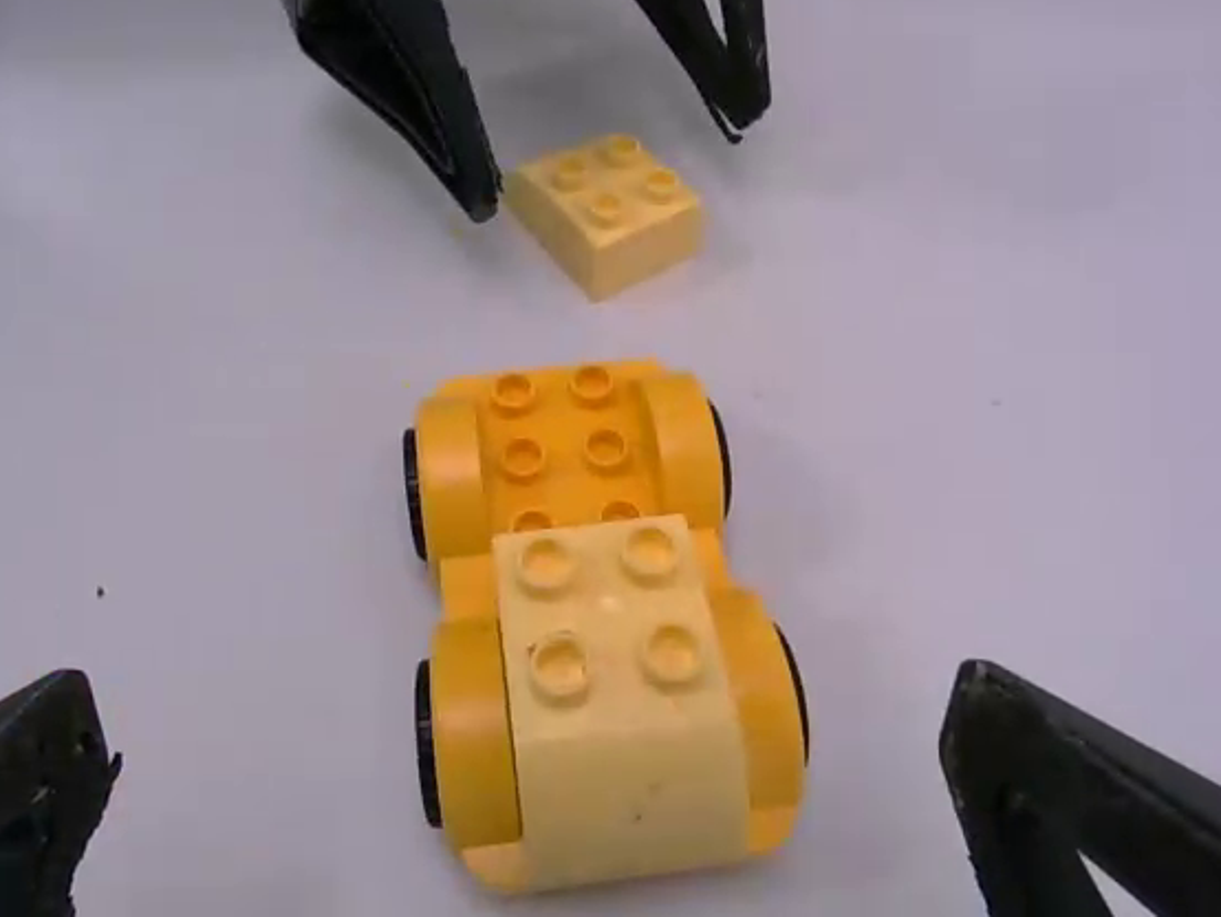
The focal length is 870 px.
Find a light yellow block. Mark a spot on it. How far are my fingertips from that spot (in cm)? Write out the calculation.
Where the fingertips would meet: pixel (524, 715), depth ≈ 9.5 cm
Light yellow block: pixel (616, 217), depth ≈ 20.8 cm
Forward = object depth - fingertip depth = 20.8 - 9.5 = 11.3 cm
Right of the fingertips ≈ 2.3 cm
Down from the fingertips ≈ -7.8 cm
Distance = sqrt(forward^2 + right^2 + down^2) = sqrt(11.3^2 + 2.3^2 + (-7.8)^2) = 13.9 cm
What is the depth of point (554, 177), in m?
0.22
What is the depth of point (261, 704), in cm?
16.2
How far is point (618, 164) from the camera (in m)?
0.22
